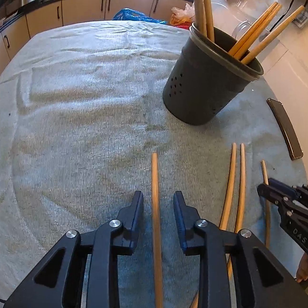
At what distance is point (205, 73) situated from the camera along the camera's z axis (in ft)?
0.344

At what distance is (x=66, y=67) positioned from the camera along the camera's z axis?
0.166m

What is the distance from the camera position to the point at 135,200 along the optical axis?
0.108 m

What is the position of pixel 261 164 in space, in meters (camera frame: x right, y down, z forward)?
(0.165, 0.015, 0.179)

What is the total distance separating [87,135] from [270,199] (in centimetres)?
23.0

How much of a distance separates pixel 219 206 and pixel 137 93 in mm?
166

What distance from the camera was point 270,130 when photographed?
0.220 metres

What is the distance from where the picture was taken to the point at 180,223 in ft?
0.273

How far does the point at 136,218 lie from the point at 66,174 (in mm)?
82

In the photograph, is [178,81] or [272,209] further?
[272,209]

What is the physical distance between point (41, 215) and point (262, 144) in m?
0.317

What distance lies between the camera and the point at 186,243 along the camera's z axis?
0.067m

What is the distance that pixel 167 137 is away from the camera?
157 mm

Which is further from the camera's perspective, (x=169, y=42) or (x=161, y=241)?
(x=169, y=42)

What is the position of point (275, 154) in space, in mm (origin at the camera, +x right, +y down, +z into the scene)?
(221, -2, 199)

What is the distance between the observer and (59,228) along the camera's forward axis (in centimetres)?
9.9

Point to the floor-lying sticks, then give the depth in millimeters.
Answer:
[156, 225], 120 millimeters

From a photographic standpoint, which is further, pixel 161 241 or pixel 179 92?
pixel 179 92
